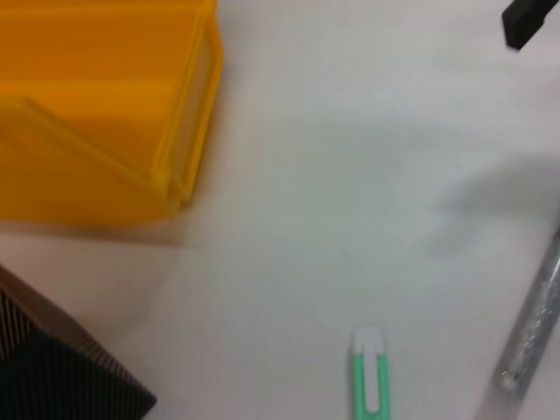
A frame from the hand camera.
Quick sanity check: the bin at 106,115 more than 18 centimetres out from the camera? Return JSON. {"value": true}
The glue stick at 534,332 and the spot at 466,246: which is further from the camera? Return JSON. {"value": "spot at 466,246"}
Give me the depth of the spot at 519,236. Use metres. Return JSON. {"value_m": 0.269}
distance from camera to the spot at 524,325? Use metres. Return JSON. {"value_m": 0.237}
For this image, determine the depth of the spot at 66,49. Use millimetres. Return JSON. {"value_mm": 344}
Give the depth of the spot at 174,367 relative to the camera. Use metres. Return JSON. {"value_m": 0.260}
